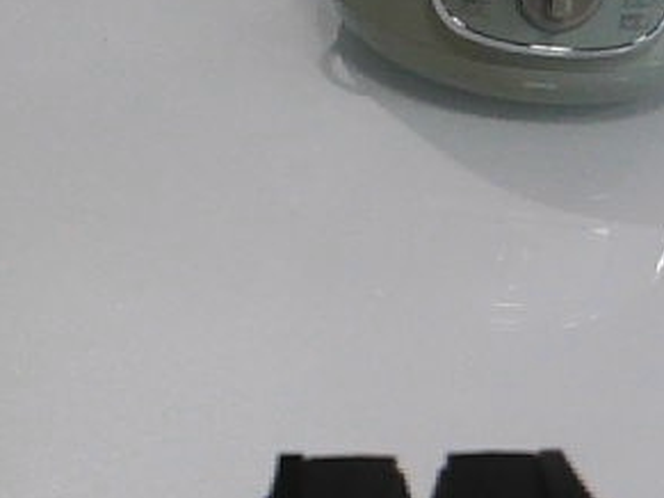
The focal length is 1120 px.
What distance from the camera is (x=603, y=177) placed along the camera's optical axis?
0.560 m

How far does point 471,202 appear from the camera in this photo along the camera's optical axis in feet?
1.759

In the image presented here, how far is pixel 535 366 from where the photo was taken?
440mm

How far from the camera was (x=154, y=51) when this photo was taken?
25.32 inches

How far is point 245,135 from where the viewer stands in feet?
1.888

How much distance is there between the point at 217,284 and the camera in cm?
47.7

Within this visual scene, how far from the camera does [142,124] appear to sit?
0.579m

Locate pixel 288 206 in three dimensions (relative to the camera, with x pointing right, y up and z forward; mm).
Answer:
(-20, 20, 526)

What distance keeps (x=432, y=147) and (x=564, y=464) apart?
0.467m

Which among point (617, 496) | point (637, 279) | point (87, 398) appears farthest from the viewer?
point (637, 279)

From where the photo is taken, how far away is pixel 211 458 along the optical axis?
15.75 inches

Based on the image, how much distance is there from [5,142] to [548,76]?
0.271m

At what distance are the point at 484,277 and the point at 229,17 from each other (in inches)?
11.13

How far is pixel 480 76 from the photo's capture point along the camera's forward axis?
0.579 metres

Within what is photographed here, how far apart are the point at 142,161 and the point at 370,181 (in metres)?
0.111

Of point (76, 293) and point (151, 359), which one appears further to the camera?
point (76, 293)

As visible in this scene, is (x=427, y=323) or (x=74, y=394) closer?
(x=74, y=394)

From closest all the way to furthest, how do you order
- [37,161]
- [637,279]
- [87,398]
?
[87,398], [637,279], [37,161]

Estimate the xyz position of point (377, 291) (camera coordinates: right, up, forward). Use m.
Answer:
(0.019, -0.018, 0.475)

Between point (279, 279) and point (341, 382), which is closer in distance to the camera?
point (341, 382)

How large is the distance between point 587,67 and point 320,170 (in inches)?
5.76

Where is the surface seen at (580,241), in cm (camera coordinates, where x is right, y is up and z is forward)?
(11.5, 0.4, 51.3)

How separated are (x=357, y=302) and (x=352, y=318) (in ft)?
0.035
